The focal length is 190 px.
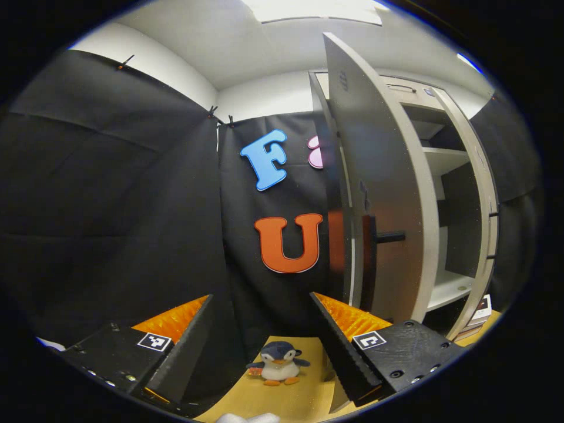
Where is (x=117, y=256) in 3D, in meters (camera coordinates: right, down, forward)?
(-0.473, 0.150, 0.376)

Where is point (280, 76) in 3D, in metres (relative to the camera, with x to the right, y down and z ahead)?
(0.035, -1.460, 1.357)

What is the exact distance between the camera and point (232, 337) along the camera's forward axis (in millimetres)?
741

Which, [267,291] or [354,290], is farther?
[267,291]

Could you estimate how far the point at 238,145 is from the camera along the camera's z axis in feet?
3.235

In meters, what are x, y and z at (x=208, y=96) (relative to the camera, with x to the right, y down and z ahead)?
(-0.639, -1.223, 1.340)

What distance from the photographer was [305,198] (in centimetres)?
90.5

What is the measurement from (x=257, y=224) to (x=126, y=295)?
0.682 m

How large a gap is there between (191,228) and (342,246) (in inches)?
23.30

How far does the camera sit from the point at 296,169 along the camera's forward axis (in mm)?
923

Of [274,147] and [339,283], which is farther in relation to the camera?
[274,147]

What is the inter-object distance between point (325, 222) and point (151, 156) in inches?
31.33

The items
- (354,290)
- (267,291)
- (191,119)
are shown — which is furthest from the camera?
(267,291)

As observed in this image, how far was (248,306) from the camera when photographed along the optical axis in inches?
33.87

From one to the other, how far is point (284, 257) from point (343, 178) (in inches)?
24.83

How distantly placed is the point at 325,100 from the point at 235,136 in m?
0.754

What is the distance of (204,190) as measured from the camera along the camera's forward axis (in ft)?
2.634

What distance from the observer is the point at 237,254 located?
0.885 metres

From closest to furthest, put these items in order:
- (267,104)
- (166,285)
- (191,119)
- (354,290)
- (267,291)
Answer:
(354,290) < (166,285) < (191,119) < (267,291) < (267,104)

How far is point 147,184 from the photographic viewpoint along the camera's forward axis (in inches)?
20.03

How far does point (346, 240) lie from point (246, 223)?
2.146 feet

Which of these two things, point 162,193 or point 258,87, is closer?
point 162,193

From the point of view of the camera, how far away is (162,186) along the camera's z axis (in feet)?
1.866
